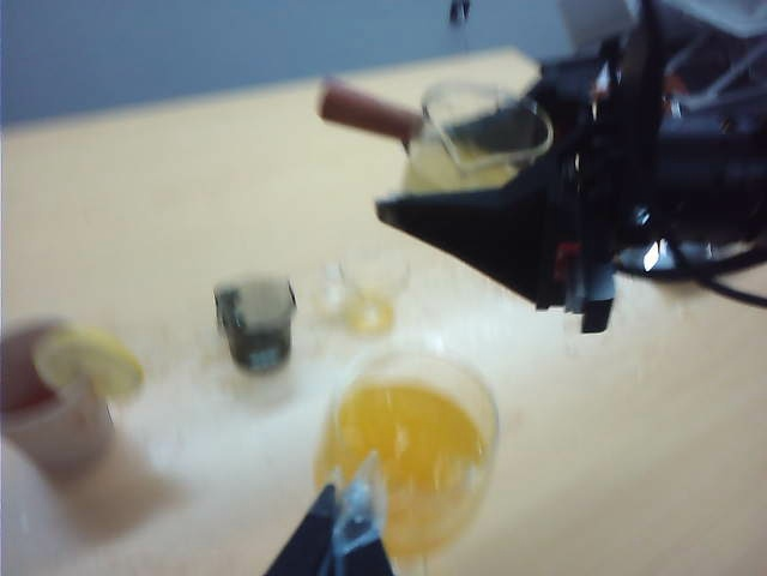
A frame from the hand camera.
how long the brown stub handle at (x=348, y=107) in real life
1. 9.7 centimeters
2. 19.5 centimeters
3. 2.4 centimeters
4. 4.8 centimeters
4. 4.8 centimeters
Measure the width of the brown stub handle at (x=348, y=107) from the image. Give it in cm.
1.4 centimeters.
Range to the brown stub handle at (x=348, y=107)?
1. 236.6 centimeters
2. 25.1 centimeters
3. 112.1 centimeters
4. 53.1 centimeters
2. 25.1 centimeters
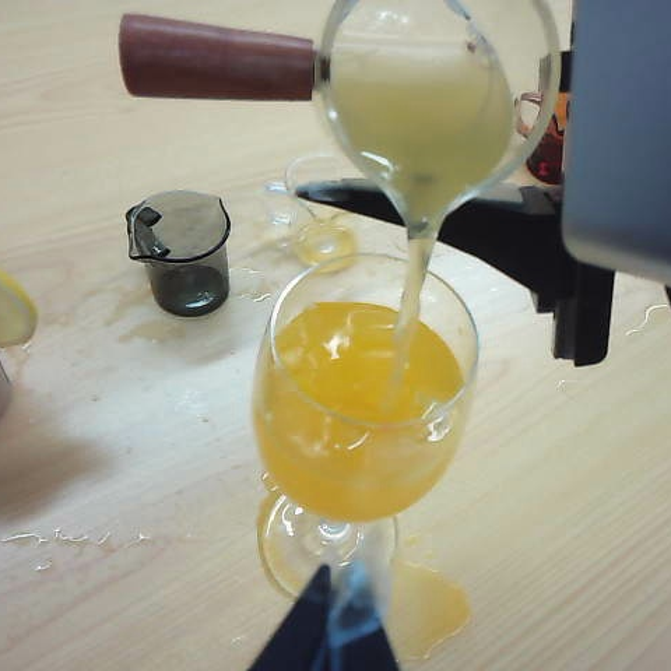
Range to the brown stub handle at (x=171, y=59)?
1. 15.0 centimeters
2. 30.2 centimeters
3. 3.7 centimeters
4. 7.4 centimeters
1. 15.0 centimeters
